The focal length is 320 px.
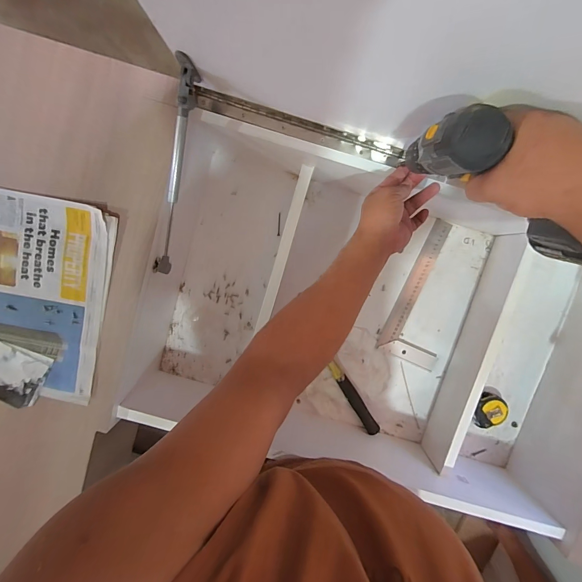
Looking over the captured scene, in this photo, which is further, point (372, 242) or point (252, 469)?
point (372, 242)

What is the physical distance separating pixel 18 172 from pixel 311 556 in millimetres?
613

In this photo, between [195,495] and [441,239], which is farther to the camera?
[441,239]

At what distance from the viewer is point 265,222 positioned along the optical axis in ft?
2.17

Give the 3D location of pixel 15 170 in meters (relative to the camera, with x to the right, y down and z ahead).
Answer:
(-0.415, -0.182, 0.476)

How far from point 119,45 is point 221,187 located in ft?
3.42

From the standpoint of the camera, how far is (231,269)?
0.67 meters

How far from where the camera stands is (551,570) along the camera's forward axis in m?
1.12

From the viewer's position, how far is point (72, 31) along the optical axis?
3.786ft

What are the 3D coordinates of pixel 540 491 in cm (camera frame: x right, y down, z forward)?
(48.3, 38.8, 61.0)

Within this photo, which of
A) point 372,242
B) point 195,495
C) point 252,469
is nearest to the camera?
point 195,495

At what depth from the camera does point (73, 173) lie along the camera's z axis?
1.561 ft

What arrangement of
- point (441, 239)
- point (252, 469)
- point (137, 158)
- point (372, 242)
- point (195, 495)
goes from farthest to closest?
1. point (441, 239)
2. point (137, 158)
3. point (372, 242)
4. point (252, 469)
5. point (195, 495)

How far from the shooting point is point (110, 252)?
0.48 m

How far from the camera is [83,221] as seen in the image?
0.47m

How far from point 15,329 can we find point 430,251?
767 mm

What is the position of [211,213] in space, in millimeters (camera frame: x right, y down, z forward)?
(-164, -160, 653)

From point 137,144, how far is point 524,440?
92.8cm

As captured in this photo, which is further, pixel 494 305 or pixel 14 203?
pixel 494 305

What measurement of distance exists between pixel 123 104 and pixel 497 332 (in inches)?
32.13

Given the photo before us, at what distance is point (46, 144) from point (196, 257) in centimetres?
29.5

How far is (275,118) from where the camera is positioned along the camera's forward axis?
485mm

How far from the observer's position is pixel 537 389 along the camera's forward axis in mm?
694
